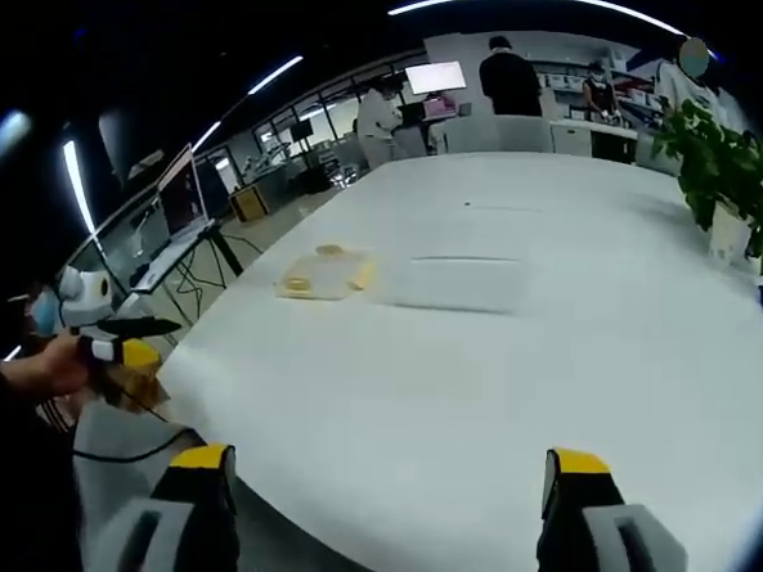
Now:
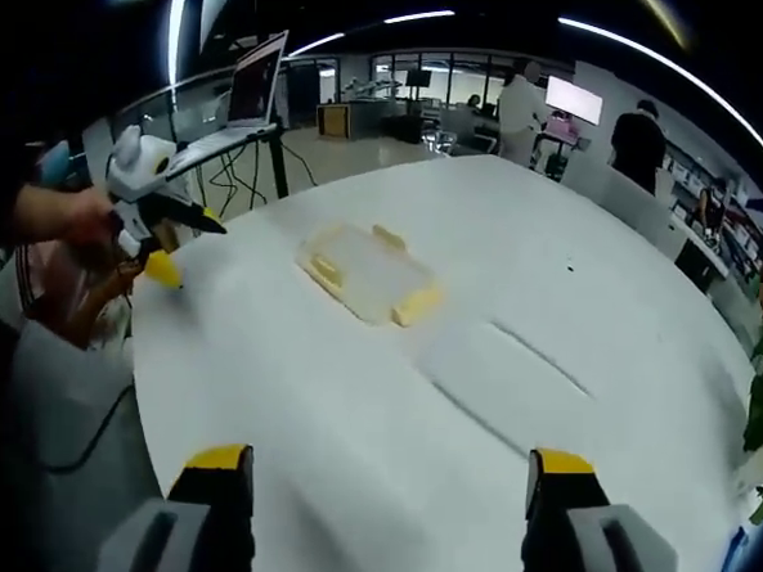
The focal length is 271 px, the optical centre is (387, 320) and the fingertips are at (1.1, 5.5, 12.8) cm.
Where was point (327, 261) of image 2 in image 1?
[297, 278]
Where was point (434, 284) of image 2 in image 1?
[372, 259]
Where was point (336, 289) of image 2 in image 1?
[308, 293]
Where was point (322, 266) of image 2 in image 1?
[295, 284]
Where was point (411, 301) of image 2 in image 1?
[361, 273]
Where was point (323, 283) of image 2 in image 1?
[298, 295]
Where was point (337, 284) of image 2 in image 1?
[308, 289]
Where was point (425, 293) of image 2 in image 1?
[369, 265]
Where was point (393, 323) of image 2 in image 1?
[355, 291]
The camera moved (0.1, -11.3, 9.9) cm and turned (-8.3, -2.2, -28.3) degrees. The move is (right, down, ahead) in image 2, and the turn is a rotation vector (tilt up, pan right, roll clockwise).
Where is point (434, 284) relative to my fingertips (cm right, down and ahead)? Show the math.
Same point in image 1: (372, 259)
Lens distortion: small
Corrected for the turn = (372, 259) rotated by (8.3, 2.2, 28.3) degrees = (423, 220)
Disparity in y = 220 − 284 = -64 px
Pixels from centre = 220 − 320 = -100 px
Depth = (focal length × move down − pixels from centre × move ahead) ÷ disparity = (271 × (-11.3) − (-100) × 9.9) ÷ (-64) = (-3062.3 − (-990)) ÷ (-64) = -2072.3 ÷ (-64) = 32.4 cm
Right of the camera = (x − centre x) × depth ÷ focal length = (434 − 387) × 32.4 ÷ 271 = 5.6 cm
Down from the camera = (y − centre y) × depth ÷ focal length = (284 − 320) × 32.4 ÷ 271 = -4.3 cm
From the fingertips = (right, down, depth) − fingertips = (5.6, -4.3, 32.4) − (1.1, 5.5, 12.8) = (4.5, -9.8, 19.6) cm
Between the fingers? no
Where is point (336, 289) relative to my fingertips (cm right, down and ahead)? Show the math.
Same point in image 1: (308, 293)
Lens distortion: small
Corrected for the turn = (308, 293) rotated by (8.3, 2.2, 28.3) degrees = (349, 221)
Disparity in y = 221 − 289 = -68 px
Pixels from centre = 221 − 320 = -99 px
Depth = (focal length × move down − pixels from centre × move ahead) ÷ disparity = (271 × (-11.3) − (-99) × 9.9) ÷ (-68) = (-3062.3 − (-980.1)) ÷ (-68) = -2082.2 ÷ (-68) = 30.6 cm
Right of the camera = (x − centre x) × depth ÷ focal length = (336 − 387) × 30.6 ÷ 271 = -5.8 cm
Down from the camera = (y − centre y) × depth ÷ focal length = (289 − 320) × 30.6 ÷ 271 = -3.5 cm
From the fingertips = (right, down, depth) − fingertips = (-5.8, -3.5, 30.6) − (1.1, 5.5, 12.8) = (-6.9, -9.0, 17.8) cm
Between the fingers? no
